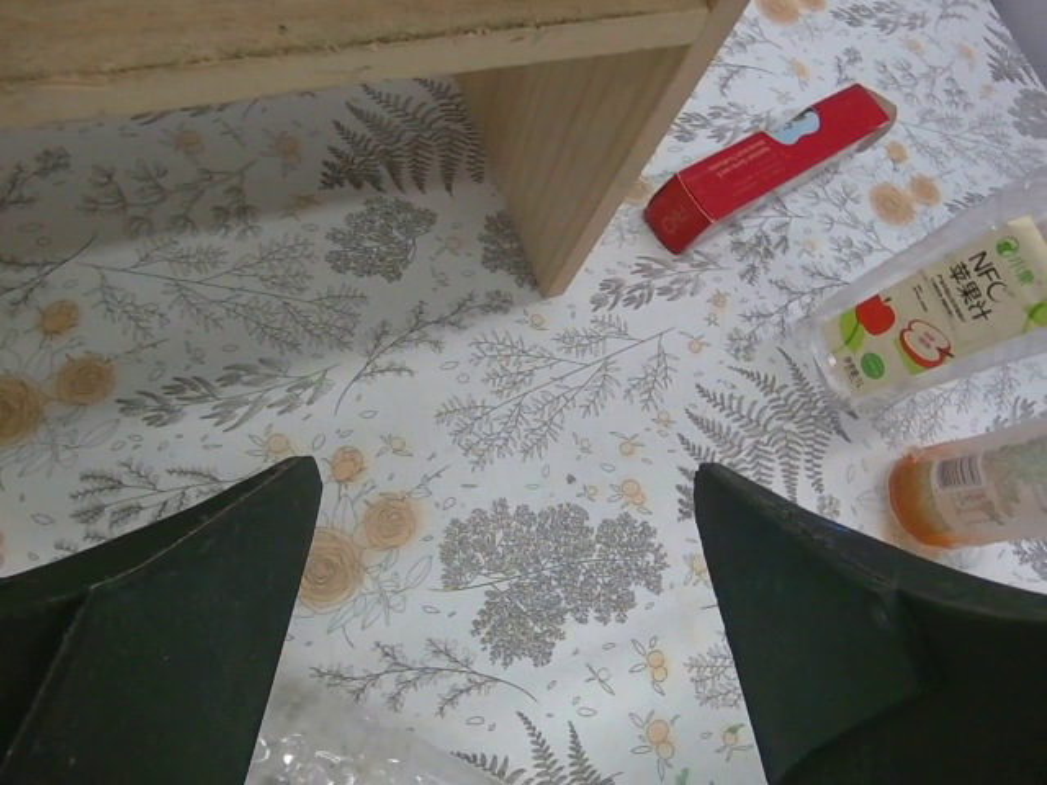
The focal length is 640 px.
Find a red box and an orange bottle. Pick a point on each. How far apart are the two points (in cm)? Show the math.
Red box: pixel (704, 195), depth ~ 40.3 cm
Orange bottle: pixel (969, 491), depth ~ 35.7 cm
Offset in the image plane ~ 22.6 cm
Depth offset = 40.3 - 35.7 = 4.6 cm
Distance = sqrt(offset in the image plane**2 + depth offset**2) = sqrt(22.6**2 + 4.6**2) = 23.1 cm
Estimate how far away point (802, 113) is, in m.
0.442
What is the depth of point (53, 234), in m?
0.354
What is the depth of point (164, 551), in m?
0.090
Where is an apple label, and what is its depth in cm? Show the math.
Location: (975, 298)
Edge pixels: (925, 266), (960, 355)
Size in the image = sqrt((960 - 925)**2 + (355 - 266)**2) = 96 px
Physical size ~ 5.0 cm
Depth = focal length * physical size / size in the image = 640 * 5.0 / 96 = 33.3 cm
